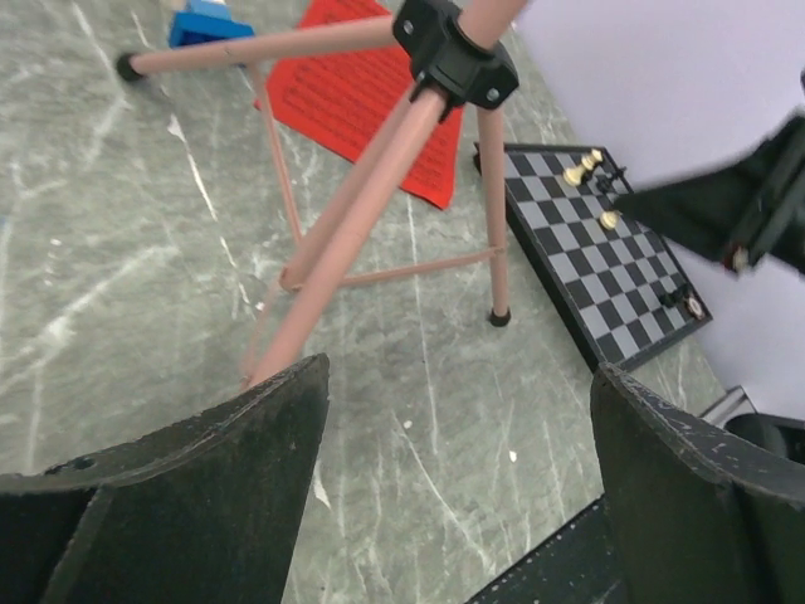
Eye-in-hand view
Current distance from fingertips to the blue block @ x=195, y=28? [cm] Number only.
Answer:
44.8
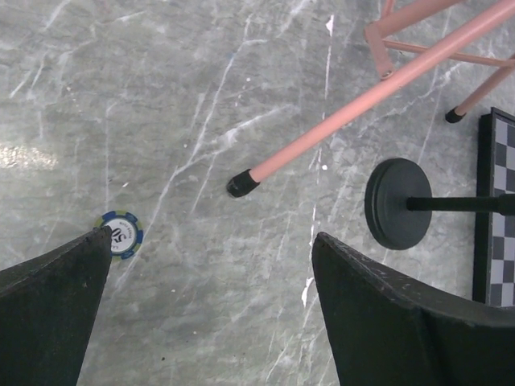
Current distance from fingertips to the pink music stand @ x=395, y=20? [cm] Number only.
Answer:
31.2
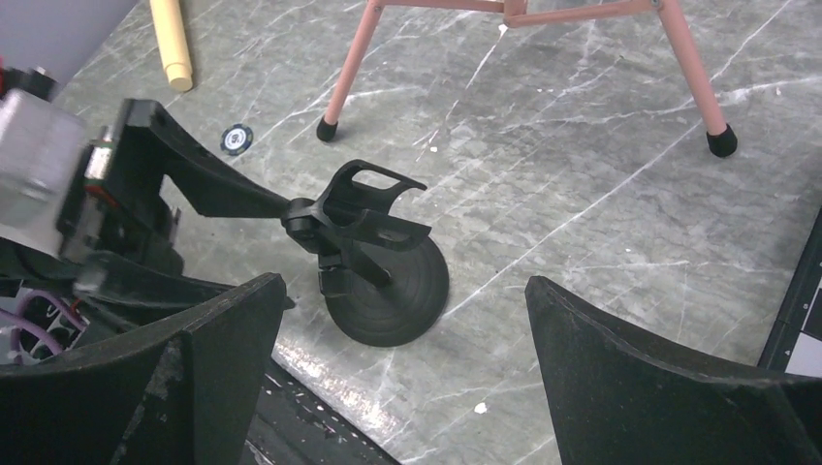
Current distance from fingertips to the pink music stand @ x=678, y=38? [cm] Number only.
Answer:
29.2
